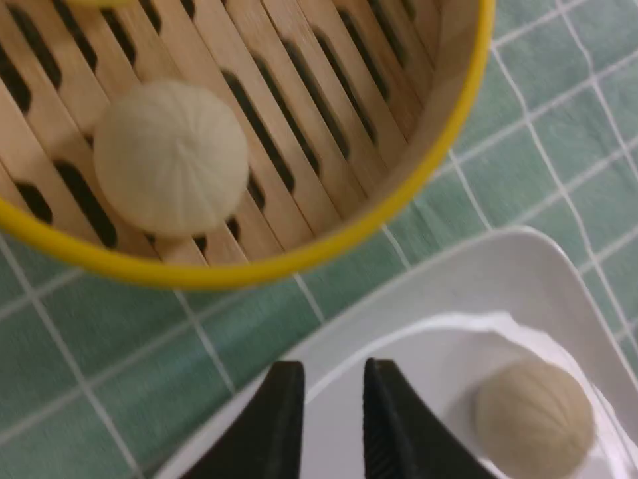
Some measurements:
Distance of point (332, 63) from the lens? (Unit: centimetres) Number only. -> 25.3
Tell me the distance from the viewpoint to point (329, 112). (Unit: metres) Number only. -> 0.250
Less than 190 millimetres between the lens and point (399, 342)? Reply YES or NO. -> NO
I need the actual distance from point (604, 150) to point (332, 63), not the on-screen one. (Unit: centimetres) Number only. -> 17.7
